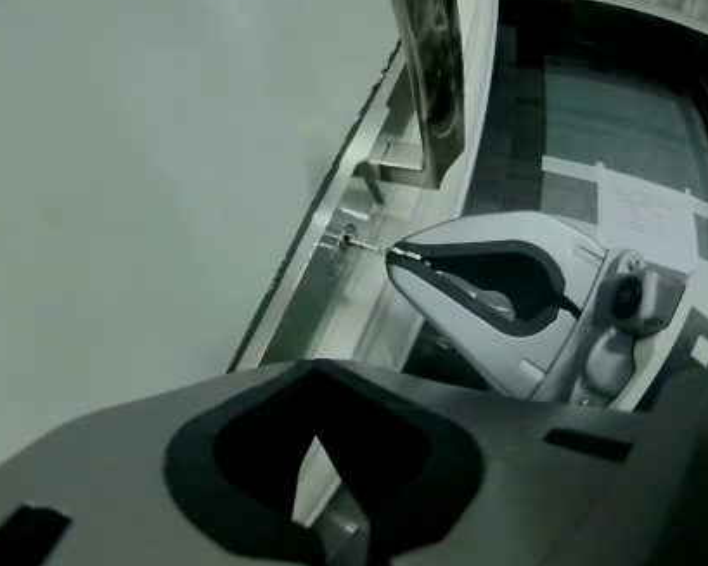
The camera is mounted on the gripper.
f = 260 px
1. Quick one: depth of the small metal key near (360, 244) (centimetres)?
20.2 centimeters
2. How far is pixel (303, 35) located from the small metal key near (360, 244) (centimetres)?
14.6 centimeters
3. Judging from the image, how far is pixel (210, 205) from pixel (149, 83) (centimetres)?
5.1 centimeters
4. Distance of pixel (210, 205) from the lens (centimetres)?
9.1 centimeters
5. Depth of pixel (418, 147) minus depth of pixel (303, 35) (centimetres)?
7.6 centimeters
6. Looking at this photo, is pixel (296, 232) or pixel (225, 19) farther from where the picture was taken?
pixel (296, 232)
